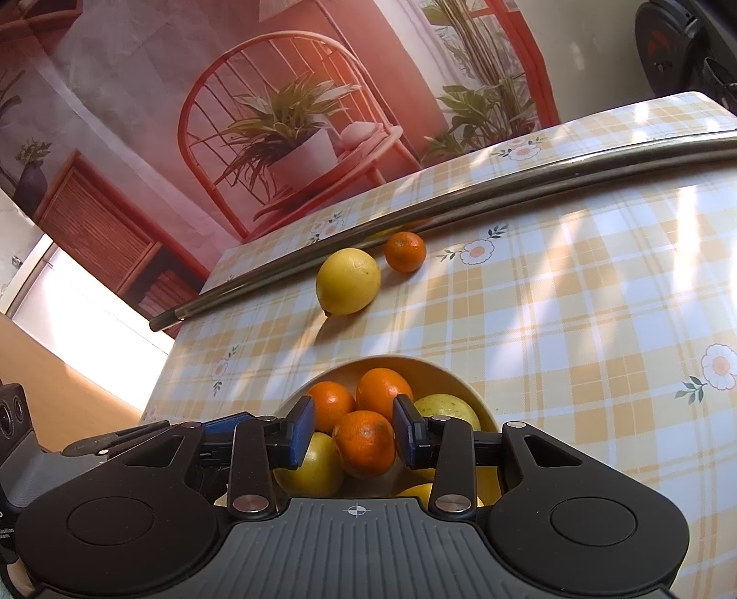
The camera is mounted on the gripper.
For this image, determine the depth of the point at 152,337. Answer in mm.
Approximately 1201 mm.

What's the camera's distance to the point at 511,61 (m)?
Approximately 0.60 m.

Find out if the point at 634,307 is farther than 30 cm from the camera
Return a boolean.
False

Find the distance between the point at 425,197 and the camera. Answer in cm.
Approximately 37 cm.

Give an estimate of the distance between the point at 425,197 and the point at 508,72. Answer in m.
Approximately 0.61 m.

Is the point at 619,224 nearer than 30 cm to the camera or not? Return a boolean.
True

